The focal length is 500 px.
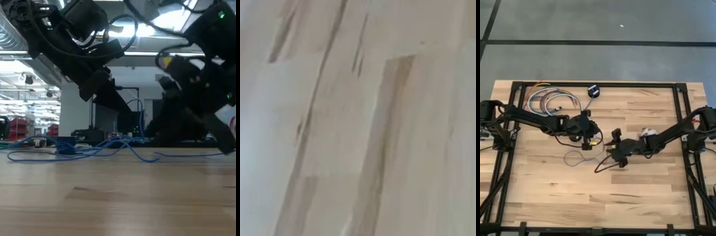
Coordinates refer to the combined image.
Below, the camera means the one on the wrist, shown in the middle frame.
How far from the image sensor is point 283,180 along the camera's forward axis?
0.277 meters

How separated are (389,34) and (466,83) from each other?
0.068m

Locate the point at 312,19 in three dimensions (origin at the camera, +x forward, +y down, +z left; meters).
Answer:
(0.342, -0.062, 0.026)

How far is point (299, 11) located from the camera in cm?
35.4

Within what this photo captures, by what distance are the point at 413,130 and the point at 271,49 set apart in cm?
13.6

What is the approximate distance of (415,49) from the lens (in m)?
0.278

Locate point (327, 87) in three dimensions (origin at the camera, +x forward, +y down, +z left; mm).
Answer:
(298, -17, 15)

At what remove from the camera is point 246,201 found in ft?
0.929

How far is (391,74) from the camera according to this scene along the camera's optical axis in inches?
10.90

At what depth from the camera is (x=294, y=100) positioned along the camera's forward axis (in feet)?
1.009

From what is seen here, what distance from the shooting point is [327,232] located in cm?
24.2

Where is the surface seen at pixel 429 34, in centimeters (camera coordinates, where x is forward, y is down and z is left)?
(27.8, -4.6, -4.0)

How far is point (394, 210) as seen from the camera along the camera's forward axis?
0.229 metres

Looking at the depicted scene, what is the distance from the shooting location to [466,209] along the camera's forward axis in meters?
0.208
